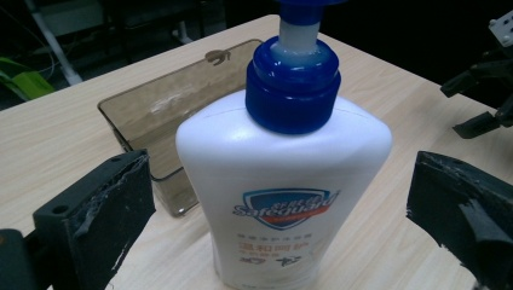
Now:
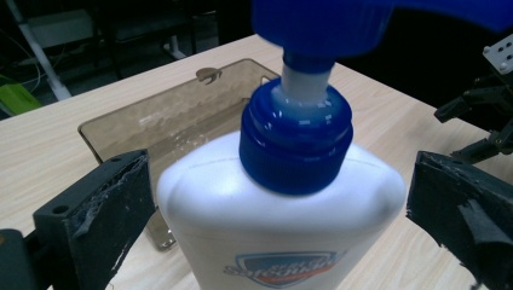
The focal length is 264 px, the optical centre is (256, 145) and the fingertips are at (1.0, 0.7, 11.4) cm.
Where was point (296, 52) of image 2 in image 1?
[290, 6]
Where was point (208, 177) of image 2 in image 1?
[220, 124]
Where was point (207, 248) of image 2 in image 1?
[219, 187]
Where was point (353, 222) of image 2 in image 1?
[345, 161]
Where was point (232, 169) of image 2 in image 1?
[240, 117]
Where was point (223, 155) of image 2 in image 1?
[232, 106]
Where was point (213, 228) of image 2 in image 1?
[225, 167]
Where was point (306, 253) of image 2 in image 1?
[303, 190]
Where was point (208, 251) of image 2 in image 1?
[221, 191]
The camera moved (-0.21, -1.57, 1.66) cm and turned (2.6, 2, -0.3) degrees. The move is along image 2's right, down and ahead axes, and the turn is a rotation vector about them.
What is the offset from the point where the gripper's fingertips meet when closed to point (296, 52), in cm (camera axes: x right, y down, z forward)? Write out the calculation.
Same point in image 1: (290, 6)
Lens distortion: small
Without the rotation = (290, 6) rotated by (-2.6, -2, 0.3) degrees = (281, 22)
Parallax in y = 22 − 52 = -30 px
Pixels from centre = 22 − 145 = -123 px
Depth = (focal length × move down − pixels from centre × move ahead) ÷ parallax = (264 × (-1.57) − (-123) × 1.66) ÷ (-30) = (-414.48 − (-204.18)) ÷ (-30) = -210.3 ÷ (-30) = 7.0 cm
Right of the camera = (x − centre x) × depth ÷ focal length = (296 − 256) × 7.0 ÷ 264 = 1.1 cm
Down from the camera = (y − centre y) × depth ÷ focal length = (52 − 145) × 7.0 ÷ 264 = -2.5 cm
Offset = (right, down, depth) − fingertips = (1.1, -2.5, 7.0) − (1.0, 0.7, 11.4) = (0.1, -3.2, -4.4) cm
Is that point where the fingertips would close? no
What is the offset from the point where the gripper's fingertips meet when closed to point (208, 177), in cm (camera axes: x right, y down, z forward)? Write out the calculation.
Same point in image 1: (220, 124)
Lens distortion: small
Without the rotation = (220, 124) rotated by (-2.6, -2, 0.3) degrees = (211, 136)
Parallax in y = 136 − 177 = -41 px
Pixels from centre = 136 − 145 = -9 px
Depth = (focal length × move down − pixels from centre × move ahead) ÷ parallax = (264 × (-1.57) − (-9) × 1.66) ÷ (-41) = (-414.48 − (-14.94)) ÷ (-41) = -399.54 ÷ (-41) = 9.7 cm
Right of the camera = (x − centre x) × depth ÷ focal length = (208 − 256) × 9.7 ÷ 264 = -1.8 cm
Down from the camera = (y − centre y) × depth ÷ focal length = (177 − 145) × 9.7 ÷ 264 = 1.2 cm
Offset = (right, down, depth) − fingertips = (-1.8, 1.2, 9.7) − (1.0, 0.7, 11.4) = (-2.8, 0.5, -1.7) cm
Is that point where the fingertips would close? maybe
